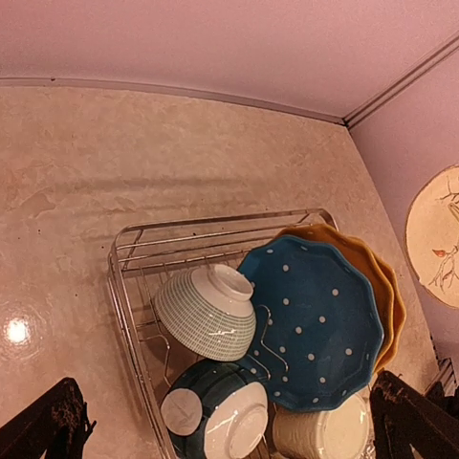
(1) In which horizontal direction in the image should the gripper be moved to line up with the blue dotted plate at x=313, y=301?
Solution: Right.
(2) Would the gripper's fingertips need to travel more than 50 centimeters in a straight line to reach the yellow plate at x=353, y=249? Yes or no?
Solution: No.
